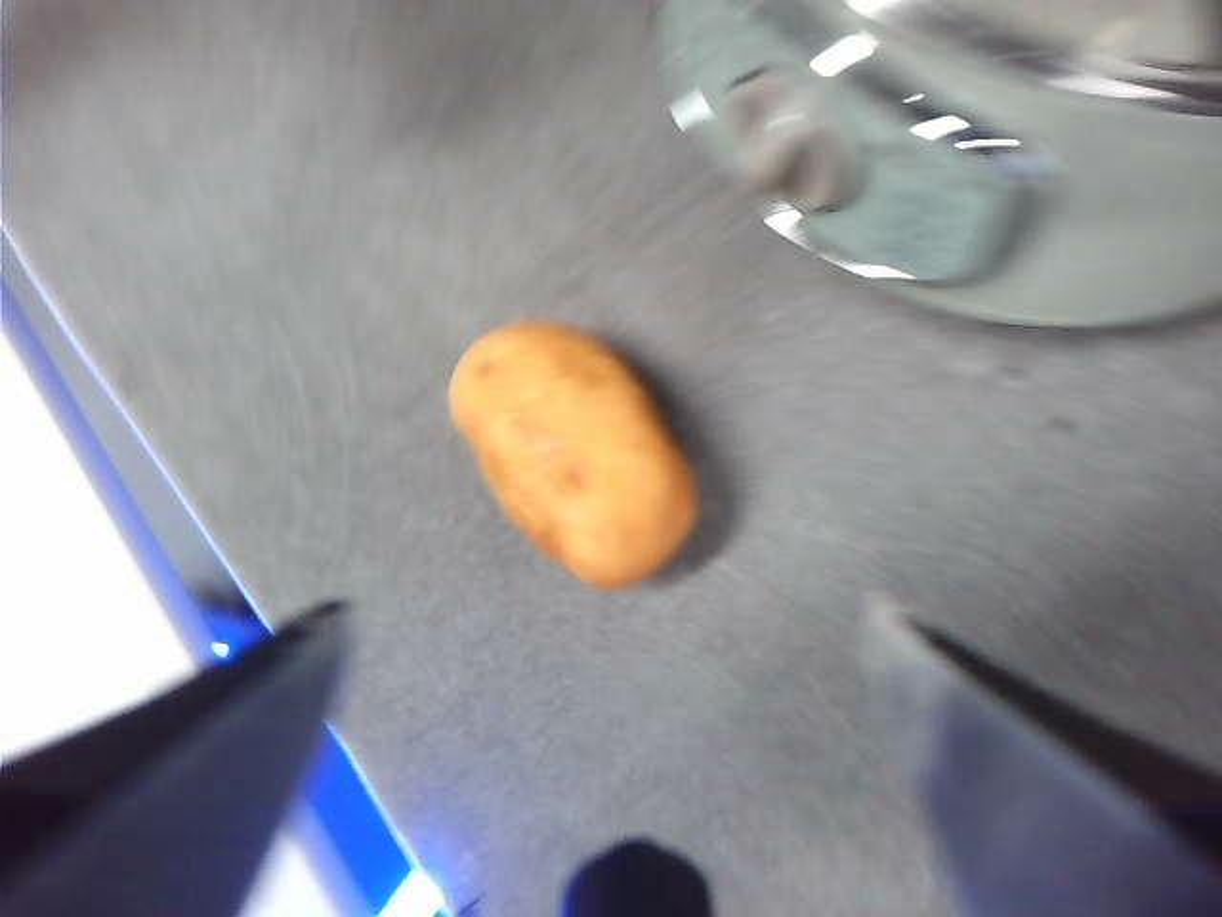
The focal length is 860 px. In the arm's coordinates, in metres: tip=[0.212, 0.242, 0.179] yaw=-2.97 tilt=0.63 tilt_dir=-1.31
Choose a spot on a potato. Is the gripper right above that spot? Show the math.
Potato: at (579, 457)
Where the gripper would land: (653, 676)
Error right in the image ~ -0.022 m
Error up in the image ~ 0.065 m
Image right, in the arm's axes = (cos(yaw), sin(yaw)) = (cos(-2.97), sin(-2.97)) = (-0.985, -0.171)
Image up, in the arm's axes = (-sin(yaw), cos(yaw)) = (0.171, -0.985)
Move = error right * image right + error up * image up = -0.022 * (-0.985, -0.171) + 0.065 * (0.171, -0.985) = (0.033, -0.060) m
Target = tip + move = (0.212, 0.242) + (0.033, -0.060) = (0.245, 0.182) m
Length of the move = sqrt(0.033**2 + (-0.060)**2) = 0.068 m
Lined up (within 0.02 m)? 0.068 >= 0.02, so no
